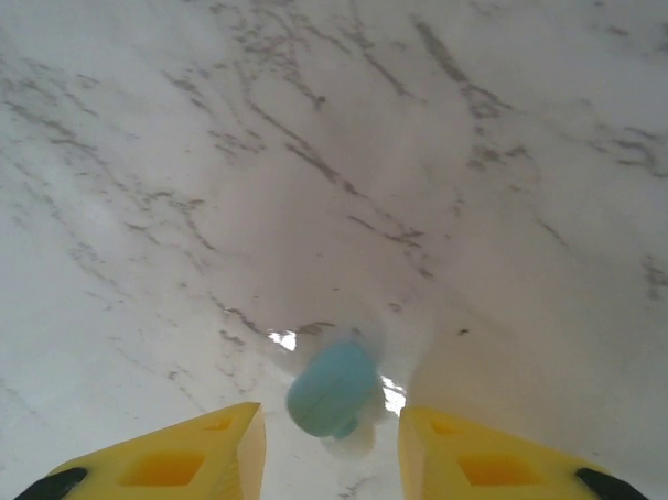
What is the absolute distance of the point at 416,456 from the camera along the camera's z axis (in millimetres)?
77

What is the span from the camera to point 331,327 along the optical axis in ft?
0.31

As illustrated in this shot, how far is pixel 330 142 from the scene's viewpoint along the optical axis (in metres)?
0.08

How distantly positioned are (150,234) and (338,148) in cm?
5.2

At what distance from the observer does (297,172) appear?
0.282ft

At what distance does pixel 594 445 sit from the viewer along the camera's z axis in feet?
0.27

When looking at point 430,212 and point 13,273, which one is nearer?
point 430,212

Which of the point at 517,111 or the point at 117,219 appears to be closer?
the point at 517,111

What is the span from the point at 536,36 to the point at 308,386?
7.6cm

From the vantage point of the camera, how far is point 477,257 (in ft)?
0.26

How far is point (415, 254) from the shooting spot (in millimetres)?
83

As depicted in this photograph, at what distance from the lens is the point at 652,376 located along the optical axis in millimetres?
76

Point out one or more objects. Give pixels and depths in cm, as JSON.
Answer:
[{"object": "bench", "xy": [197, 155], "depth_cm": 9.2}]

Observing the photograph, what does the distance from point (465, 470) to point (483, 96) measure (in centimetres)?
6.2

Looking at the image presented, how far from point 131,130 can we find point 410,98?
6.2 cm

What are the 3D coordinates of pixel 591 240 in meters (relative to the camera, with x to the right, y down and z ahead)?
(0.043, -0.002, 0.072)

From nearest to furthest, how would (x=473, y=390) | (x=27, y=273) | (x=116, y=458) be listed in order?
(x=116, y=458), (x=473, y=390), (x=27, y=273)

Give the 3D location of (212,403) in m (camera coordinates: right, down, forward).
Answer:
(-0.033, 0.041, 0.114)
